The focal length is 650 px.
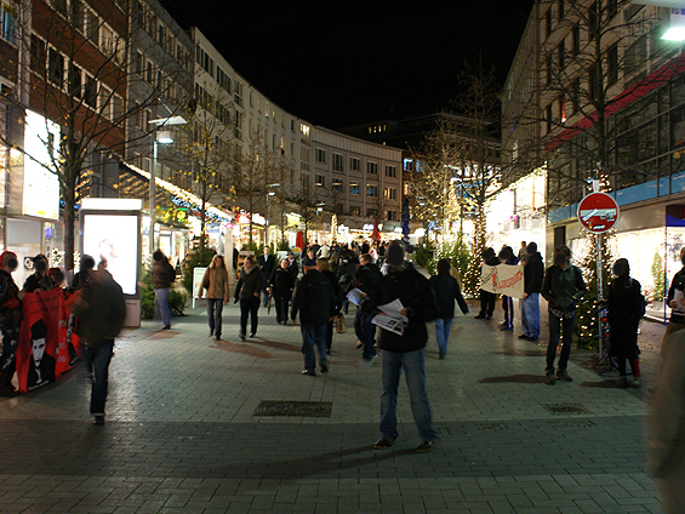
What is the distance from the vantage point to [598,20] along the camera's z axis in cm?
1372

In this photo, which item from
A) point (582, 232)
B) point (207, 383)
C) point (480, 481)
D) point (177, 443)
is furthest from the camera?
point (582, 232)

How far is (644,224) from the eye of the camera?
21307mm

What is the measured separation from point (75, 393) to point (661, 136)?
64.3 feet

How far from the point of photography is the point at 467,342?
44.3 feet

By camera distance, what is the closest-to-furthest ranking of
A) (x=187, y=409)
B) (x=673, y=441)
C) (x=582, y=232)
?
(x=673, y=441) → (x=187, y=409) → (x=582, y=232)

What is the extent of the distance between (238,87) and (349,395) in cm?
5573

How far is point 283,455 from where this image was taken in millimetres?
6047

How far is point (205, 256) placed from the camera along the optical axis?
910 inches

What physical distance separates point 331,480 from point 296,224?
65556 millimetres

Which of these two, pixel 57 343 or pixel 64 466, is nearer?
pixel 64 466

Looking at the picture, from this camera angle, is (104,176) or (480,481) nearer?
(480,481)

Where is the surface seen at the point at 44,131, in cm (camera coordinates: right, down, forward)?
(-930, -391, 2088)

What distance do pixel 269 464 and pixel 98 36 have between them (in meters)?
26.3

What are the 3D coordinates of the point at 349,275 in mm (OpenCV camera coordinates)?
(147, 371, 12898)

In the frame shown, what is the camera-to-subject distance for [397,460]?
19.4 ft

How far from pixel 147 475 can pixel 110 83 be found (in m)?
26.4

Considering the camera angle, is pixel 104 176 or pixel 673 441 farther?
pixel 104 176

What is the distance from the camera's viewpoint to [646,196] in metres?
21.8

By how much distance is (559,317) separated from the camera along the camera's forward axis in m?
9.38

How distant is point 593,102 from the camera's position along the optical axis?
1361 centimetres

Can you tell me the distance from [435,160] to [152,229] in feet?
82.4

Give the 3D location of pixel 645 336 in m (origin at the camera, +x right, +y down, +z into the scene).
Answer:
(6.91, 1.81, 14.65)
